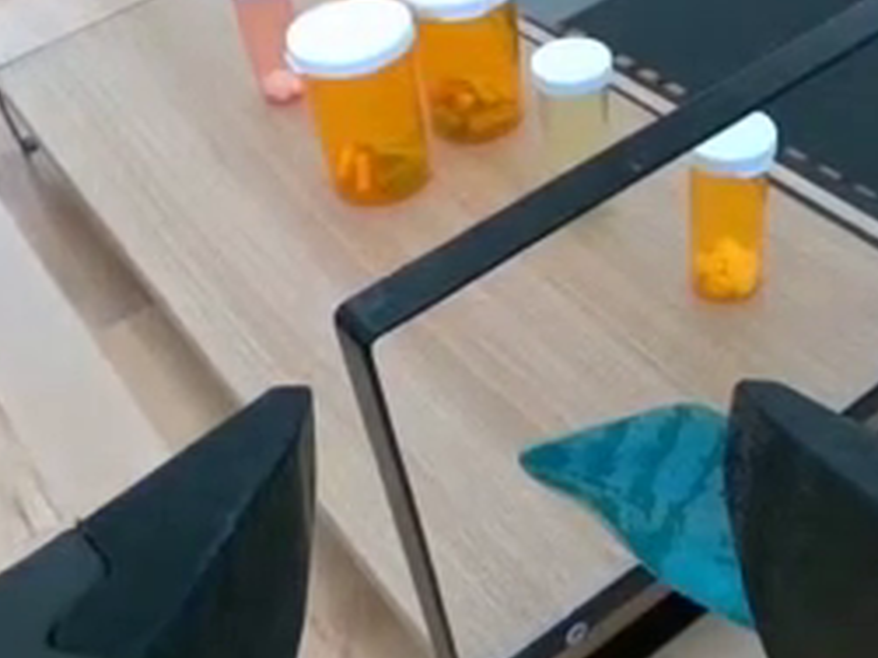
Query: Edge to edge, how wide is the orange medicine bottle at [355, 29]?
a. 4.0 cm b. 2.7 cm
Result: a
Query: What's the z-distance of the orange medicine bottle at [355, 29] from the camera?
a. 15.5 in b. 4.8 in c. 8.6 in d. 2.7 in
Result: a
